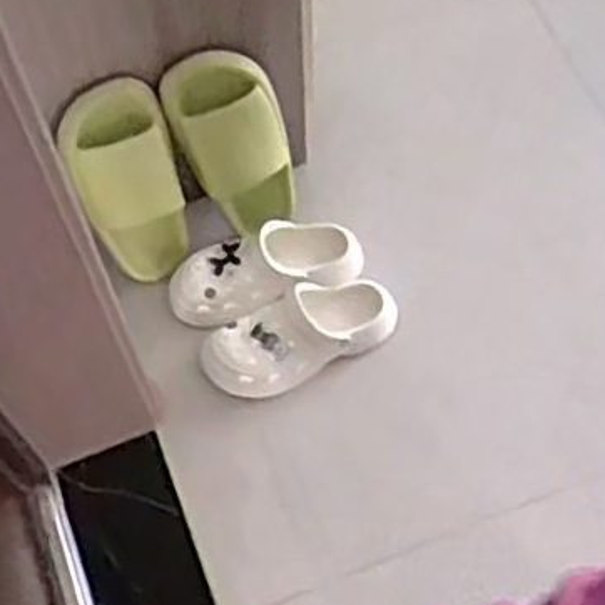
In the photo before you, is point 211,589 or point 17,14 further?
point 211,589

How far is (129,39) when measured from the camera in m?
1.210

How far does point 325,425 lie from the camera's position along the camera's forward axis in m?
1.315

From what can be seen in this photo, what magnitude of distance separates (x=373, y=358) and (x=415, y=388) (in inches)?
3.87

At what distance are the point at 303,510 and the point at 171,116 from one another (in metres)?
0.514

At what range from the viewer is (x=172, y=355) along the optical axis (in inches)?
51.82

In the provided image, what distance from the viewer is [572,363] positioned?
5.227ft

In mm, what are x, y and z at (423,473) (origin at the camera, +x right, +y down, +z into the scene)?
(159, 224, 1336)

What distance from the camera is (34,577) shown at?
3.813 ft

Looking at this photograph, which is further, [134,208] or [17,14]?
[134,208]

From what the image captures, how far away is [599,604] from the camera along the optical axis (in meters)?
0.261

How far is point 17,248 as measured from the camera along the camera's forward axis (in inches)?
46.11

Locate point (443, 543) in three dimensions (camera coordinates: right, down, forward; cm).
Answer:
(18.2, 31.1, 131.4)

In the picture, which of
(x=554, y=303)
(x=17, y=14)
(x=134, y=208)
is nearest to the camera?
(x=17, y=14)

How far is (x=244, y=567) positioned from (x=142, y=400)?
0.812 ft

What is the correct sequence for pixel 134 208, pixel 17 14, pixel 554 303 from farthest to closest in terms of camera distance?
pixel 554 303 > pixel 134 208 > pixel 17 14

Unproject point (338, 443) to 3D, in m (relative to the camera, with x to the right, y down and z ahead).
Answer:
(0.046, 0.182, 1.315)

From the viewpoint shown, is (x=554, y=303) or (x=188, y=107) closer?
(x=188, y=107)

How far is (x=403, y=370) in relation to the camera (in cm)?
133.6

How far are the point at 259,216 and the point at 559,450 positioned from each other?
0.649 metres

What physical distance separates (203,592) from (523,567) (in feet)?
1.328

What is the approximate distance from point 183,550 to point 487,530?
15.24 inches

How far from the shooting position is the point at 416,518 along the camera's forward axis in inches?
51.72
